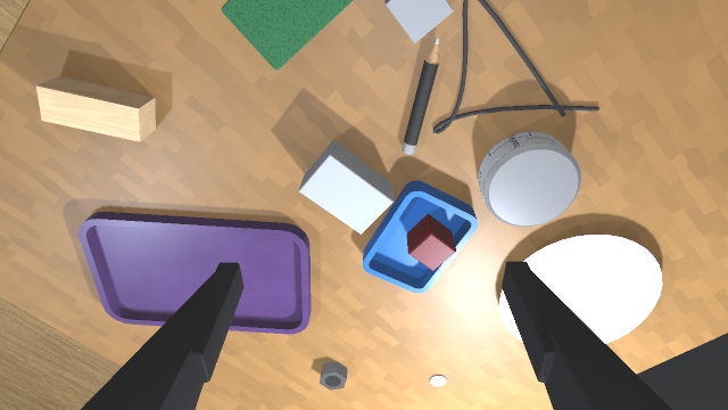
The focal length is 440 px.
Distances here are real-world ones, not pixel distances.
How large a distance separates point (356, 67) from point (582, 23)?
18.5 centimetres

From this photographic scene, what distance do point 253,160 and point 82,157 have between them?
16.9cm

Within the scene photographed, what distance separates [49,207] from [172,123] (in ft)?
0.591

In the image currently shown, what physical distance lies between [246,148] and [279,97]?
0.062m

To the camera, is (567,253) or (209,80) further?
(567,253)

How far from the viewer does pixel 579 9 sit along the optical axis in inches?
13.54

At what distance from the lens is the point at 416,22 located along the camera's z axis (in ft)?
1.050

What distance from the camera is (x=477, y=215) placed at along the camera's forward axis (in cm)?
44.5

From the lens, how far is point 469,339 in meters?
0.536

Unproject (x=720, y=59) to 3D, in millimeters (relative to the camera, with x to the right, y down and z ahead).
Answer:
(294, -119, 359)

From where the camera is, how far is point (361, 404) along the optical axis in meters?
0.610

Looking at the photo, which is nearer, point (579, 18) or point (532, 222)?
point (579, 18)

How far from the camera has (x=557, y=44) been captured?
0.358 metres

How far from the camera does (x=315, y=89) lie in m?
0.384

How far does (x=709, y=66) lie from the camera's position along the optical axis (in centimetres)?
36.2

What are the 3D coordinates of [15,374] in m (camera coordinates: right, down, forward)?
(-1.303, 0.631, 1.629)

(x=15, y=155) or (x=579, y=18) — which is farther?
(x=15, y=155)
